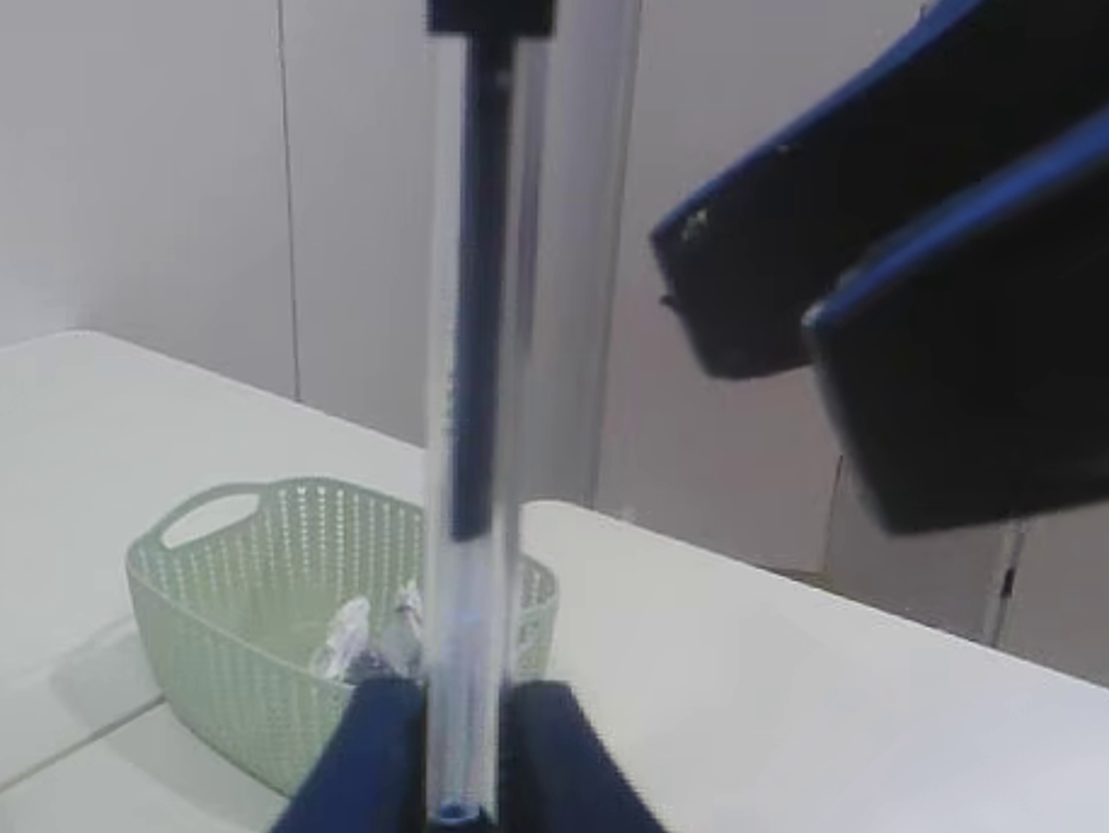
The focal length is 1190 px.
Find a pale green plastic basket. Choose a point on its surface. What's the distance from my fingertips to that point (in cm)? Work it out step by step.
Where the fingertips would meet: pixel (464, 768), depth ~ 12.0 cm
Pale green plastic basket: pixel (233, 604), depth ~ 69.2 cm
Forward = object depth - fingertip depth = 69.2 - 12.0 = 57.2 cm
Right of the fingertips ~ -12.3 cm
Down from the fingertips ~ 5.5 cm
Distance = sqrt(forward**2 + right**2 + down**2) = sqrt(57.2**2 + (-12.3)**2 + 5.5**2) = 58.8 cm
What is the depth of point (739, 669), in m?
0.69
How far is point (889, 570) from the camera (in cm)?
190.0
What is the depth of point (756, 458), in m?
2.03
